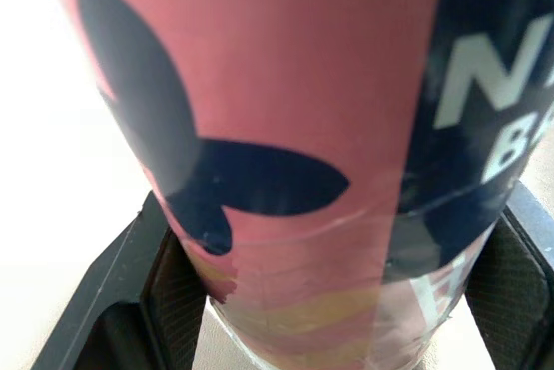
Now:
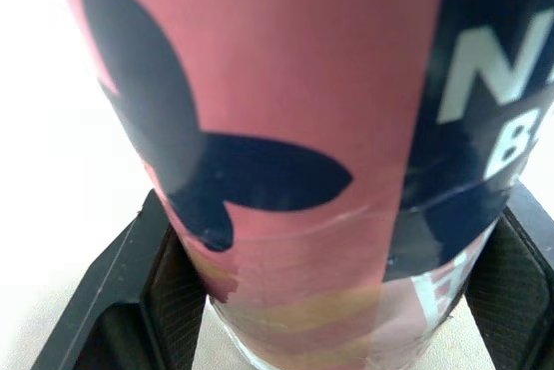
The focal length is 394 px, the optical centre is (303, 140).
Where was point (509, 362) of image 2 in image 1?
on the gripper
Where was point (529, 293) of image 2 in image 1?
on the gripper
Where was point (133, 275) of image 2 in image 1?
on the gripper
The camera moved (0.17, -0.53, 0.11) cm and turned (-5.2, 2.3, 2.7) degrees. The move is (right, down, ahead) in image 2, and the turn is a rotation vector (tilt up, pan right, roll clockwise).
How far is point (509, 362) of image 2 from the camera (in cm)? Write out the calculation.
Same point in image 1: it moves with the camera, so can't triangulate
Depth ≈ 6.6 cm
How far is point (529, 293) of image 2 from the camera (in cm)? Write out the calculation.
Same point in image 1: it moves with the camera, so can't triangulate
Depth ≈ 6.1 cm
